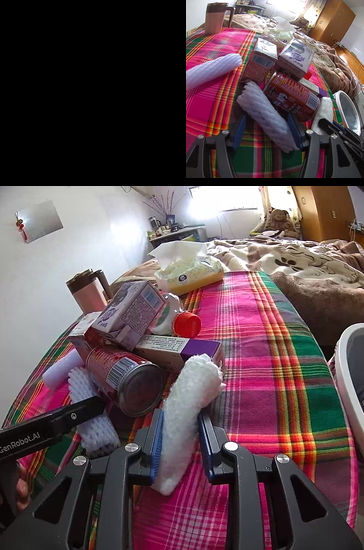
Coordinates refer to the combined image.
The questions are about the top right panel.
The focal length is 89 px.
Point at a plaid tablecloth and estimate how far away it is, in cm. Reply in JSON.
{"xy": [196, 105], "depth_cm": 9.8}
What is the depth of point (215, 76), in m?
0.125
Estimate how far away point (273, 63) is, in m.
0.112
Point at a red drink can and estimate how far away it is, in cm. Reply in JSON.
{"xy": [292, 97], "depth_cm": 11.5}
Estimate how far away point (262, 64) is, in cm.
11.4
